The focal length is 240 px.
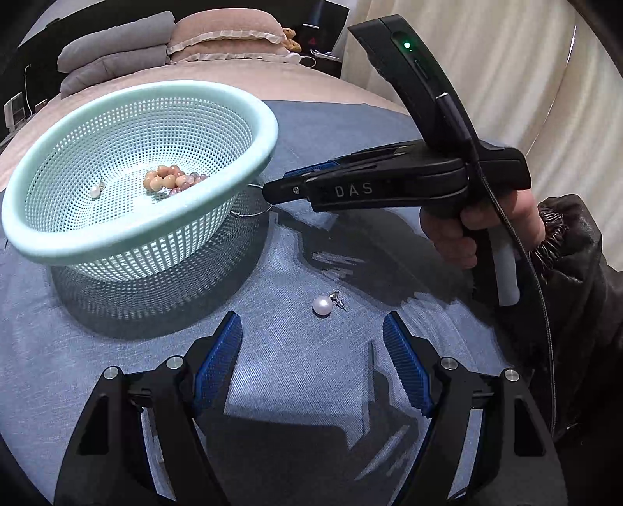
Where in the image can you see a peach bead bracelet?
[162,181]

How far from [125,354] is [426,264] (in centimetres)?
23.2

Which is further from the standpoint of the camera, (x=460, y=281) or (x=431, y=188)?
(x=460, y=281)

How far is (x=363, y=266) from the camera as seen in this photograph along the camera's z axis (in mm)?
176

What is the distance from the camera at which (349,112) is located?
43.1 centimetres

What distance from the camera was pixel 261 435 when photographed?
3.55 inches

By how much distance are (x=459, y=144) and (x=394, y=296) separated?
4.43 inches

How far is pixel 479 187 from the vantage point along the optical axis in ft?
0.304

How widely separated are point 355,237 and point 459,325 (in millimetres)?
114

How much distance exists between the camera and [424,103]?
0.085 meters

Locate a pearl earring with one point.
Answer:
(95,191)

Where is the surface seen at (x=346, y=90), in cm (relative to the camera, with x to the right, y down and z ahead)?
(11.5, -52.7, 64.1)

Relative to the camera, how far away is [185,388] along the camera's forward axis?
0.203ft

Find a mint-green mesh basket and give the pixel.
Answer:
[218, 97]

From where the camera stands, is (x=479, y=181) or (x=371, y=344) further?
(x=371, y=344)

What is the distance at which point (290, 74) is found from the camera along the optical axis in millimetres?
652

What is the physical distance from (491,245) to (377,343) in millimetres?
98

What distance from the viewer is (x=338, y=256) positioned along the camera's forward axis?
0.579 feet

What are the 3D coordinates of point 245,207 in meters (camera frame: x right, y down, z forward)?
(-0.052, -0.037, 0.186)

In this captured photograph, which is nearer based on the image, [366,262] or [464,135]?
[464,135]
